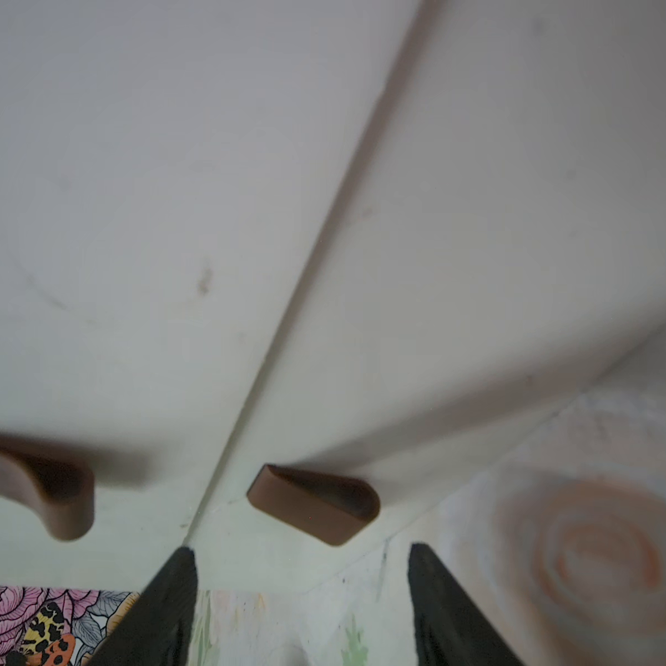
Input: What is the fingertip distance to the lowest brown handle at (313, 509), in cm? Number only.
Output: 1.4
